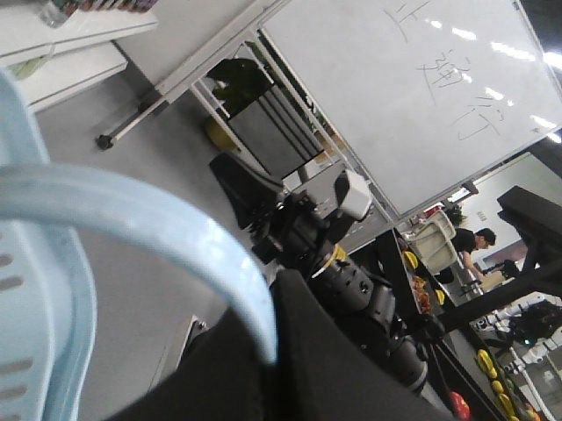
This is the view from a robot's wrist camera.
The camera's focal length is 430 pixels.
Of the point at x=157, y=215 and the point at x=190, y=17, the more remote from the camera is the point at x=190, y=17.
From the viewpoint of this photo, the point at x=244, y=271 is 0.1 m away.
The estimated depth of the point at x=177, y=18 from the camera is 2.2 m.
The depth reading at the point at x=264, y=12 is 1.8 m.
